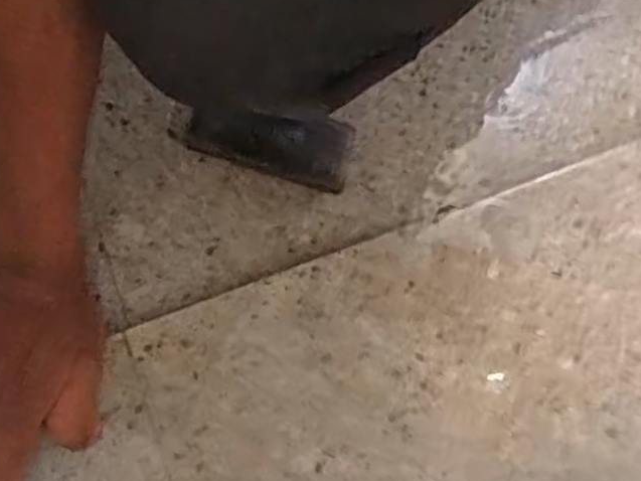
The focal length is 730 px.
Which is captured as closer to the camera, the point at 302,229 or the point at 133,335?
the point at 133,335

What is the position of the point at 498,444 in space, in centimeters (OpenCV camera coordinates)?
(9.2, 10.7, 44.5)

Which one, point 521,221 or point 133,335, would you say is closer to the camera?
point 133,335

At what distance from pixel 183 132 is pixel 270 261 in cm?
10.3

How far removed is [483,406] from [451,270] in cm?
7.5

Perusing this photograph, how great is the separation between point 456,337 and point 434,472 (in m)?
0.073

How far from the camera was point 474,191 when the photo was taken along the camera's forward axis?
0.502 metres

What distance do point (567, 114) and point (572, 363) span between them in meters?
0.171

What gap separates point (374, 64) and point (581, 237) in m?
0.223

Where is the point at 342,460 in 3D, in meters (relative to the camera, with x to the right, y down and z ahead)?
(0.008, 0.116, 0.428)

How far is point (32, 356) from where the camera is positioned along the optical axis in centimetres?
37.5

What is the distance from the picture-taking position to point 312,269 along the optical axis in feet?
1.463

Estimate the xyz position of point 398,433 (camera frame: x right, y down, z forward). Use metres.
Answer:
(0.039, 0.102, 0.436)

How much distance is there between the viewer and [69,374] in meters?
0.383

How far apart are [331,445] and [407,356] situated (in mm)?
65

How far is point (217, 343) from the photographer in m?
0.426

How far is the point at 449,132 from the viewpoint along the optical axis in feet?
1.688

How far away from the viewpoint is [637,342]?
47.3cm

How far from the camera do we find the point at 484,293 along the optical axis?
0.461 m

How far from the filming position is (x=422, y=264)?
1.501 feet
